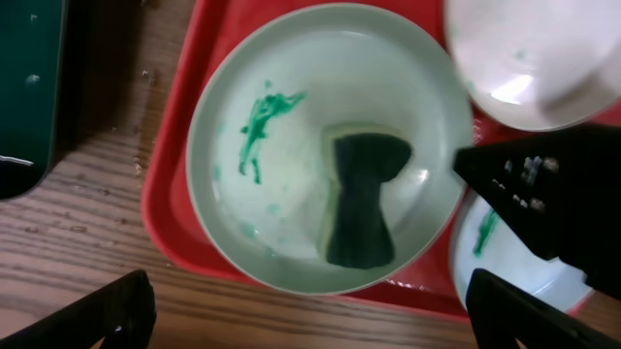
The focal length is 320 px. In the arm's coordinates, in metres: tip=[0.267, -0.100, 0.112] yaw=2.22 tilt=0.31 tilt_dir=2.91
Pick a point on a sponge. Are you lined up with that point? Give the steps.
Sponge: pixel (367, 151)
Spot straight below the gripper: (264, 180)
Gap right in the picture ≈ 0.057 m
Gap up in the picture ≈ 0.023 m
Picture right, in the arm's axes = (cos(yaw), sin(yaw)) = (cos(2.22), sin(2.22)) = (-0.605, 0.797)
Picture up, in the arm's axes = (-sin(yaw), cos(yaw)) = (-0.797, -0.605)
Move = gap right * picture right + gap up * picture up = 0.057 * (-0.605, 0.797) + 0.023 * (-0.797, -0.605) = (-0.053, 0.032) m
Goal = tip + move = (0.267, -0.100) + (-0.053, 0.032) = (0.214, -0.068) m
Distance to move = sqrt((-0.053)^2 + 0.032^2) = 0.062 m
Lined up (within 0.02 m)? 0.062 >= 0.02, so no
